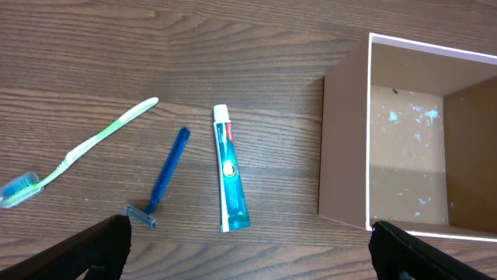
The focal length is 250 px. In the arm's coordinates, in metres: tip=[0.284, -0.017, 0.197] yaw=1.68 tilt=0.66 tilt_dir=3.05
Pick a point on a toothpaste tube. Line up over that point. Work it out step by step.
Toothpaste tube: at (229, 179)
Spot straight below the gripper: (222, 202)
Offset right in the picture ≈ 0.007 m
Offset up in the picture ≈ 0.026 m
Picture right, in the arm's axes = (cos(yaw), sin(yaw)) = (cos(1.68), sin(1.68)) = (-0.109, 0.994)
Picture up, in the arm's axes = (-sin(yaw), cos(yaw)) = (-0.994, -0.109)
Move = offset right * picture right + offset up * picture up = 0.007 * (-0.109, 0.994) + 0.026 * (-0.994, -0.109) = (-0.027, 0.004) m
Target = tip + move = (0.284, -0.017) + (-0.027, 0.004) = (0.257, -0.013) m
Length of the move = sqrt((-0.027)^2 + 0.004^2) = 0.027 m
Lined up already (within 0.02 m)? 0.027 >= 0.02, so no
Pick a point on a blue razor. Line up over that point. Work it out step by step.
Blue razor: at (165, 178)
Spot straight below the gripper: (222, 202)
Offset right in the picture ≈ -0.064 m
Offset up in the picture ≈ 0.027 m
Picture right, in the arm's axes = (cos(yaw), sin(yaw)) = (cos(1.68), sin(1.68)) = (-0.109, 0.994)
Picture up, in the arm's axes = (-sin(yaw), cos(yaw)) = (-0.994, -0.109)
Move = offset right * picture right + offset up * picture up = -0.064 * (-0.109, 0.994) + 0.027 * (-0.994, -0.109) = (-0.020, -0.067) m
Target = tip + move = (0.284, -0.017) + (-0.020, -0.067) = (0.264, -0.084) m
Length of the move = sqrt((-0.020)^2 + (-0.067)^2) = 0.070 m
Lined up already (within 0.02 m)? 0.070 >= 0.02, so no
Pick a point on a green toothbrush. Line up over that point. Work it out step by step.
Green toothbrush: at (78, 152)
Spot straight below the gripper: (222, 202)
Offset right in the picture ≈ -0.159 m
Offset up in the picture ≈ 0.055 m
Picture right, in the arm's axes = (cos(yaw), sin(yaw)) = (cos(1.68), sin(1.68)) = (-0.109, 0.994)
Picture up, in the arm's axes = (-sin(yaw), cos(yaw)) = (-0.994, -0.109)
Move = offset right * picture right + offset up * picture up = -0.159 * (-0.109, 0.994) + 0.055 * (-0.994, -0.109) = (-0.037, -0.164) m
Target = tip + move = (0.284, -0.017) + (-0.037, -0.164) = (0.247, -0.181) m
Length of the move = sqrt((-0.037)^2 + (-0.164)^2) = 0.168 m
Lined up already (within 0.02 m)? 0.168 >= 0.02, so no
